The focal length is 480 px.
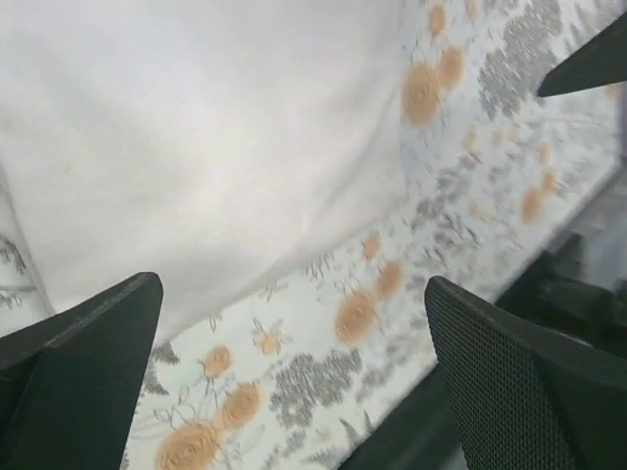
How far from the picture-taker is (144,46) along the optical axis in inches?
8.66

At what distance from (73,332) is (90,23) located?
16.5 centimetres

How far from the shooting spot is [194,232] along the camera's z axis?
25.6cm

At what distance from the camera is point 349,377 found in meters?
0.360

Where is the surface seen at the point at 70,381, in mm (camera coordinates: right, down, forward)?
(-48, 29, 91)

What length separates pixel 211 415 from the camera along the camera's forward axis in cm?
28.7

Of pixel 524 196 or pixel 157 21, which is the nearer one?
pixel 157 21

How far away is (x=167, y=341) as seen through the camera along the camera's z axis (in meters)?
0.259

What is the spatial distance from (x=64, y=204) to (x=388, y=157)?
0.214 meters

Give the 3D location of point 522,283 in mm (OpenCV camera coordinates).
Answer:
(216, 50, 502)

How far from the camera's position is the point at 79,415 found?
95mm

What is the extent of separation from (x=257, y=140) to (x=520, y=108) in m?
0.282

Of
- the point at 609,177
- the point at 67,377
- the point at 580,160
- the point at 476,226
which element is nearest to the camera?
the point at 67,377

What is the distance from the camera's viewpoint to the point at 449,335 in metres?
0.128

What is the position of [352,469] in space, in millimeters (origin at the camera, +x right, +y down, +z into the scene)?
(31, 189, 386)

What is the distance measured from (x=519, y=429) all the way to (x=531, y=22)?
42.7 cm

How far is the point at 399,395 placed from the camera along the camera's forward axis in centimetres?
40.5

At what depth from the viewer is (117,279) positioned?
0.767 ft

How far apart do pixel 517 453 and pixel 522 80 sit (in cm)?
41.0

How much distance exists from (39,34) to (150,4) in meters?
0.052

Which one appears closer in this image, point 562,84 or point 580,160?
point 562,84

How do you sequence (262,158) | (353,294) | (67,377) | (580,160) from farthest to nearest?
(580,160) → (353,294) → (262,158) → (67,377)

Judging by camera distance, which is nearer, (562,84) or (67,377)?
(67,377)
